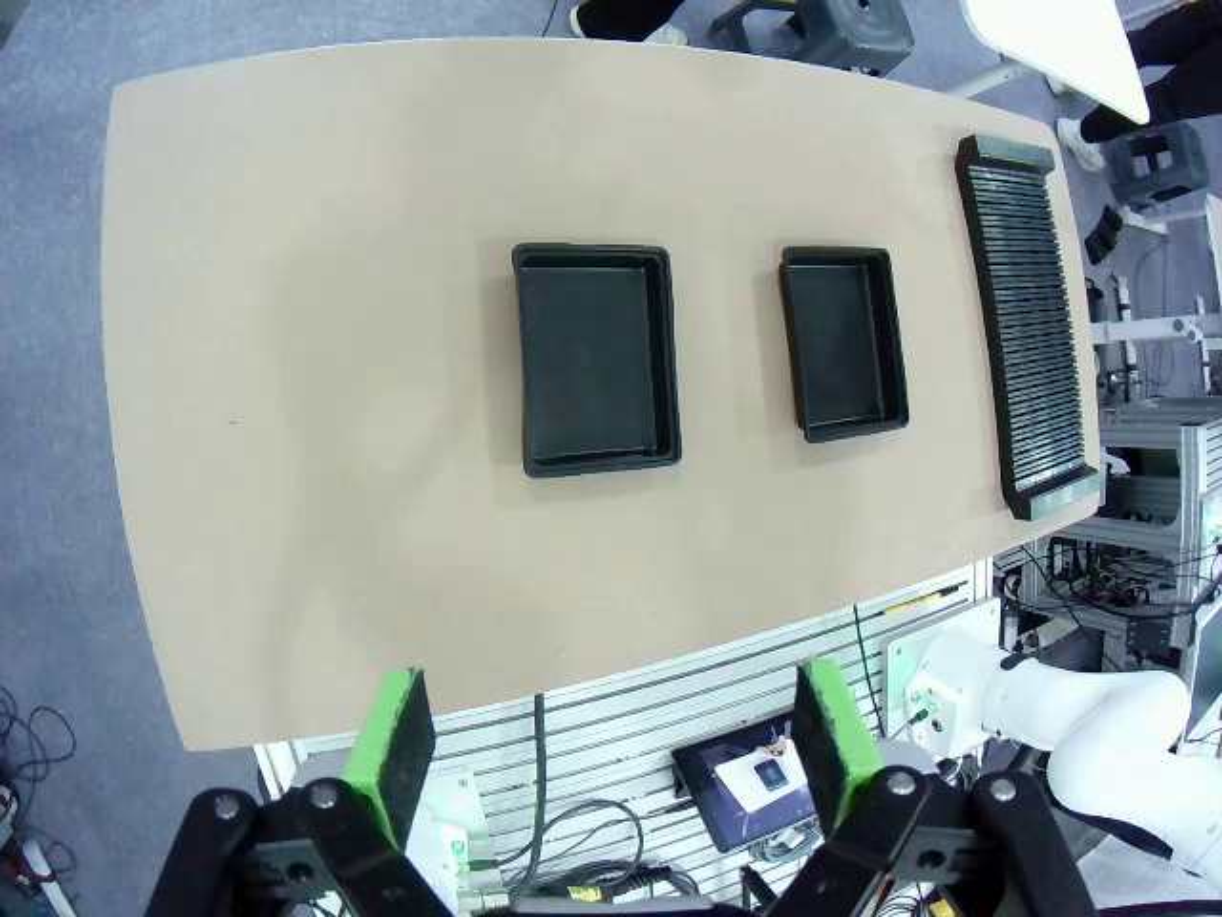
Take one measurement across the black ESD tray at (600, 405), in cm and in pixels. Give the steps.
Real size ≈ 19.0 cm
Edges: (592, 247), (603, 471)
Size in the image = √((603 − 592)² + (471 − 247)²) = 224 px
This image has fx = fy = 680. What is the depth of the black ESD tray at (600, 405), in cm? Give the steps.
Depth = focal length × real size / size in the image = 680 × 19.0 / 224 = 57.7 cm
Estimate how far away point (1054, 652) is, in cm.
209.4
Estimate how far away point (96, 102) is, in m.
1.06
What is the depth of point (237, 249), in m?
0.48
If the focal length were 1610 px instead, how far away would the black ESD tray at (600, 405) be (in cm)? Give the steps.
Depth = focal length × real size / size in the image = 1610 × 19.0 / 224 = 136.6 cm
